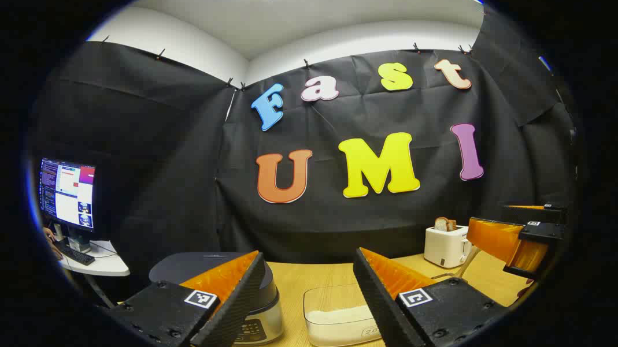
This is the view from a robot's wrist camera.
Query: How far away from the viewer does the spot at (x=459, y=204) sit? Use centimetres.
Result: 55.2
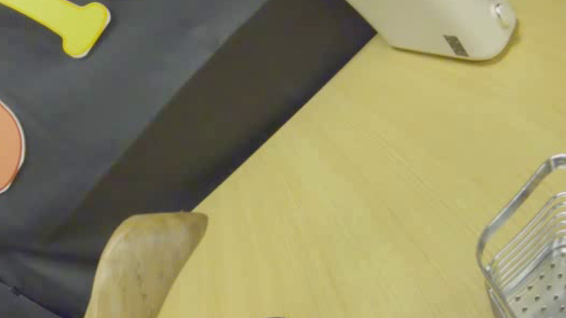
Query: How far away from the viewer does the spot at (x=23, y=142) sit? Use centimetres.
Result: 55.1
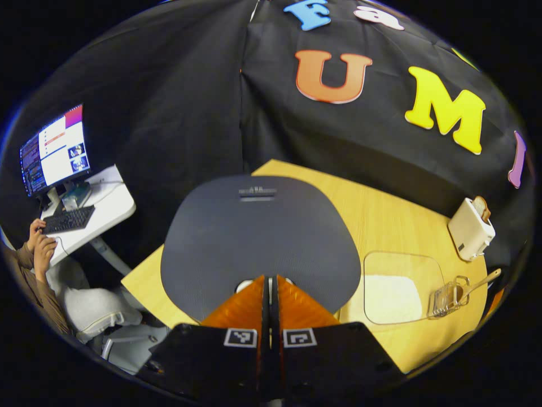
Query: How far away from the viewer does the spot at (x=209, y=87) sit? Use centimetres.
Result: 58.7
